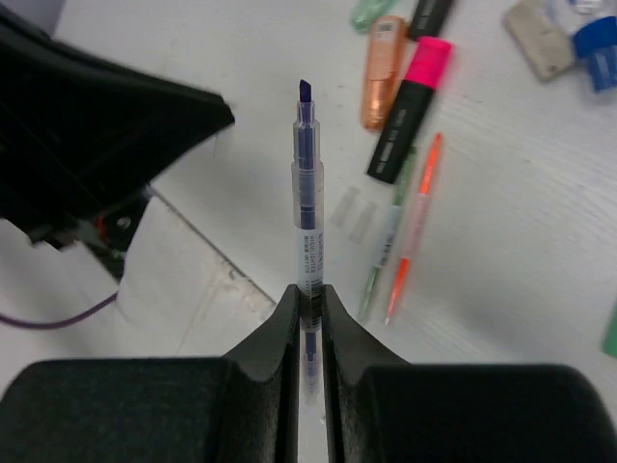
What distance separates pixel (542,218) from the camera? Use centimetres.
Pixel (542,218) sits about 23.8 cm away.
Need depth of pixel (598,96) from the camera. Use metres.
About 0.226 m.
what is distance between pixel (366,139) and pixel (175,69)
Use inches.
Around 9.8 in.
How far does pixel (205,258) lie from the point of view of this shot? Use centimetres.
It's 37.5 cm away.
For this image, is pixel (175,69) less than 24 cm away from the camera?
No
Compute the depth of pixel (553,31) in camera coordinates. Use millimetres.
Looks like 228 mm.
